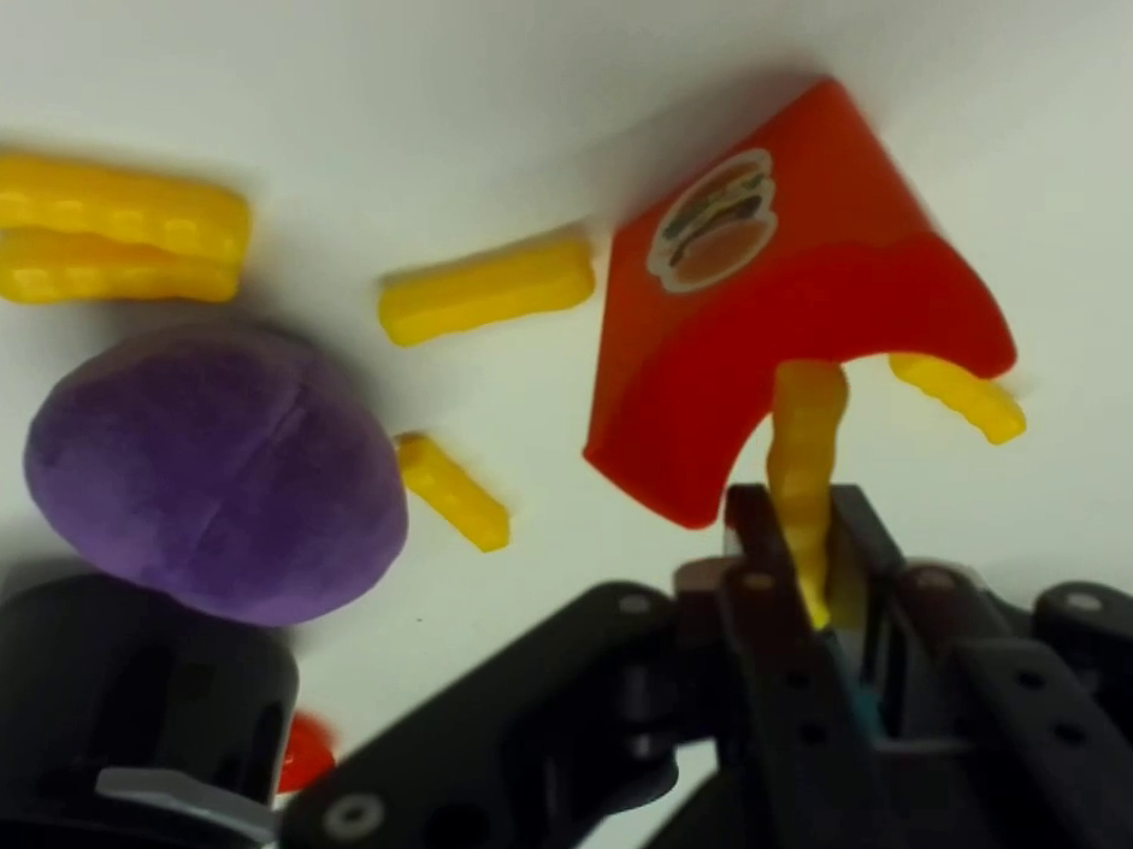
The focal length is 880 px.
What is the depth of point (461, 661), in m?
0.39
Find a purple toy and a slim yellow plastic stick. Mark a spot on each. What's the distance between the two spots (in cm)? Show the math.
Purple toy: at (212, 459), depth ≈ 19.8 cm
Slim yellow plastic stick: at (35, 190), depth ≈ 18.6 cm
Offset in the image plane ≈ 6.5 cm
Depth offset = 19.8 − 18.6 = 1.2 cm
Straight-line distance = √(offset in the image plane² + depth offset²) = √(6.5² + 1.2²) = 6.6 cm
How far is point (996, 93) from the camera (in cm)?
19.2
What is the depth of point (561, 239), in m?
0.21
